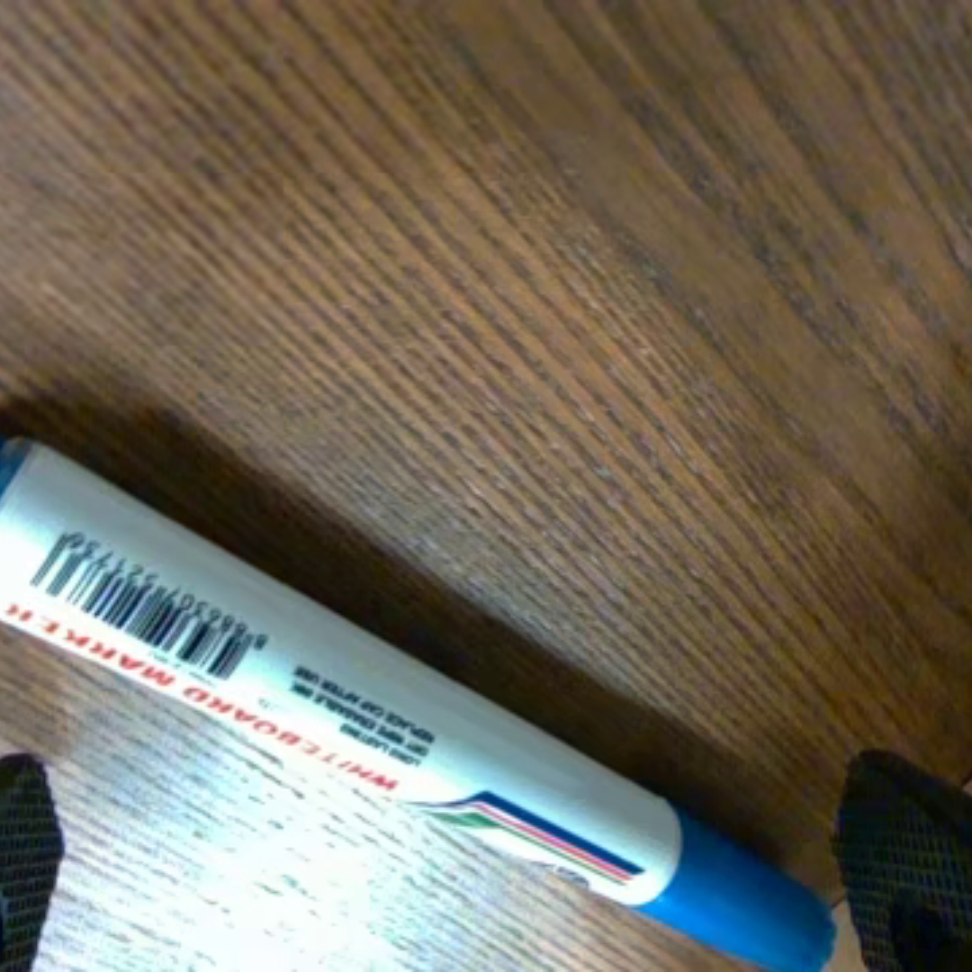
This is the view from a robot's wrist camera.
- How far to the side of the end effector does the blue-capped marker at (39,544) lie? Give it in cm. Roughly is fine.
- Best guess: 4 cm left.
